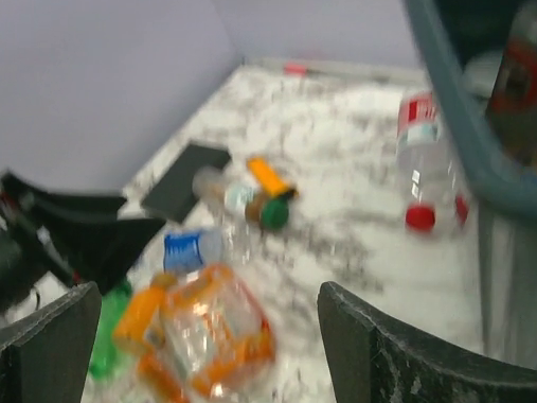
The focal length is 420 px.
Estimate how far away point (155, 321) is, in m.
0.54
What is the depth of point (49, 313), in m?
0.11
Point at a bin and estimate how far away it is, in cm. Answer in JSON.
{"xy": [461, 19], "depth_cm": 35.1}
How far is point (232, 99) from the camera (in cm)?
85.6
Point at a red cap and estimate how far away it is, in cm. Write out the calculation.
Position in the image: (422, 217)
Edges: (405, 218), (434, 218)
Size in the image = 434 - 405 = 29 px
Actual size: about 3.1 cm
Depth = focal length * actual size / size in the image = 420 * 3.1 / 29 = 44.9 cm
